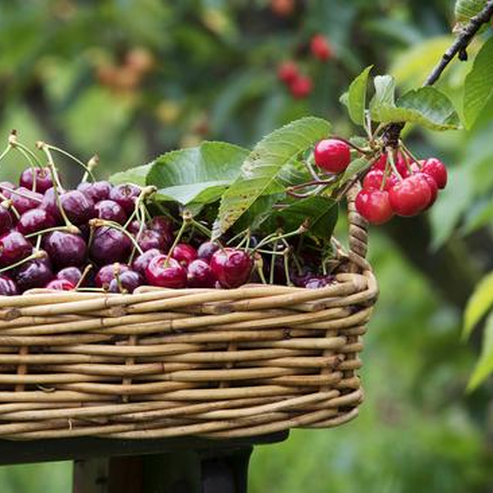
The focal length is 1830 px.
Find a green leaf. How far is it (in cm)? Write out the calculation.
Location: (267, 169)
Endpoints: (213, 236), (314, 117)
Apparent span = √((314 - 213)² + (236 - 117)²) = 156 px
True span ≈ 9.4 cm
Depth = focal length · true span / apparent span = 1830 · 9.4 / 156 = 110.3 cm
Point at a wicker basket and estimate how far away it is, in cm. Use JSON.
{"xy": [11, 357], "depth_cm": 106.3}
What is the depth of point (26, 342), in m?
1.062
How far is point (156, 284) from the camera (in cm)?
110.1
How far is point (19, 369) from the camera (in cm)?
106.8
